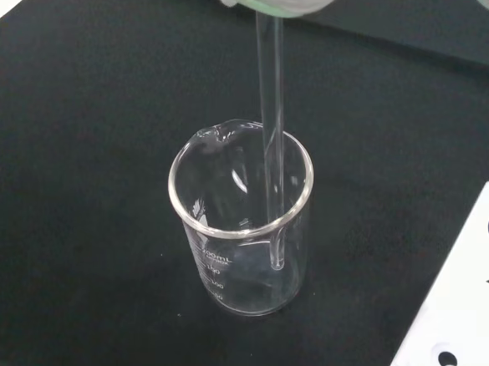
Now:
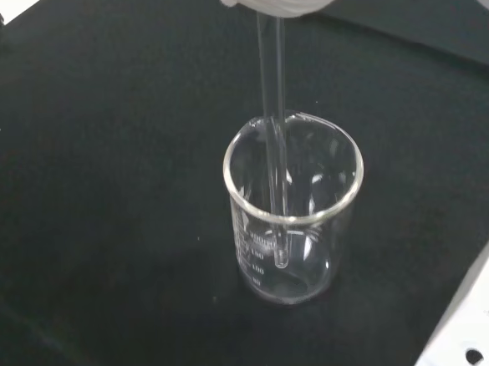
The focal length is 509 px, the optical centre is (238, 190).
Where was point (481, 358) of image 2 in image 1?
[454, 360]
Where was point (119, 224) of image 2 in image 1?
[80, 245]
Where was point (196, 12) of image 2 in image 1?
[156, 23]
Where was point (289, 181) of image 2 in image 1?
[244, 191]
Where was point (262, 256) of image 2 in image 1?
[218, 272]
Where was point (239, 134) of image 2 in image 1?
[187, 147]
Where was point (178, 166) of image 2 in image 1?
[140, 181]
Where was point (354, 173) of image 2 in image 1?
[304, 177]
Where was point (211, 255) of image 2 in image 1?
[175, 271]
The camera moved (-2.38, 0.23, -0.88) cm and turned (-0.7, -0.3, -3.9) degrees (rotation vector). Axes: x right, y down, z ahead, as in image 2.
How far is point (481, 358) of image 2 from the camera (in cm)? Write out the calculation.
Same point in image 1: (454, 360)
Lens distortion: small
With the camera's turn undone = (454, 360) rotated by (0.7, 0.3, 3.9) degrees = (444, 368)
Shift in x = 444 − 481 = -37 px
Pixels from centre = 444 − 238 = 206 px
Depth = (focal length × move right − pixels from centre × move ahead) / shift = (509 × (-2.38) − 206 × (-0.88)) / (-37) = (-1211.42 − (-181.28)) / (-37) = -1030.14 / (-37) = 27.8 cm
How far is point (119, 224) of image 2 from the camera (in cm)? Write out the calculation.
Same point in image 1: (80, 245)
Lens distortion: small
With the camera's turn undone = (80, 245) rotated by (0.7, 0.3, 3.9) degrees = (80, 228)
Shift in x = 80 − 119 = -39 px
Pixels from centre = 80 − 238 = -158 px
Depth = (focal length × move right − pixels from centre × move ahead) / shift = (509 × (-2.38) − (-158) × (-0.88)) / (-39) = (-1211.42 − 139.04) / (-39) = -1350.46 / (-39) = 34.6 cm
